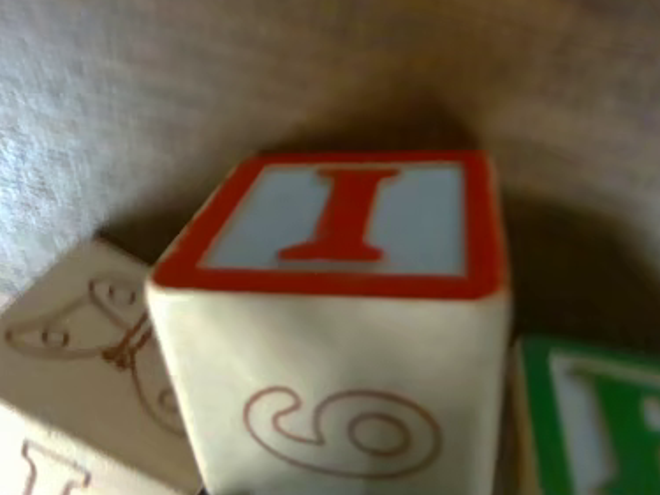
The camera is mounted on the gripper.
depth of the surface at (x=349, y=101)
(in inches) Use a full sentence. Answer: The surface at (x=349, y=101) appears at a camera distance of 2.7 inches.
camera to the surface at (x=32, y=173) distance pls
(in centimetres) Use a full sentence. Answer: The surface at (x=32, y=173) is at a depth of 8.1 centimetres.
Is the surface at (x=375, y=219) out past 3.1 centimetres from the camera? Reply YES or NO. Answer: YES
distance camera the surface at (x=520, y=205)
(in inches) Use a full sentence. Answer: The distance from the camera to the surface at (x=520, y=205) is 2.8 inches.
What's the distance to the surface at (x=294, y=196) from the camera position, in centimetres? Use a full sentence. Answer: The depth of the surface at (x=294, y=196) is 6.0 centimetres.
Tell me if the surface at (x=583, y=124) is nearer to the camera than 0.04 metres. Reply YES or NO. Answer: NO
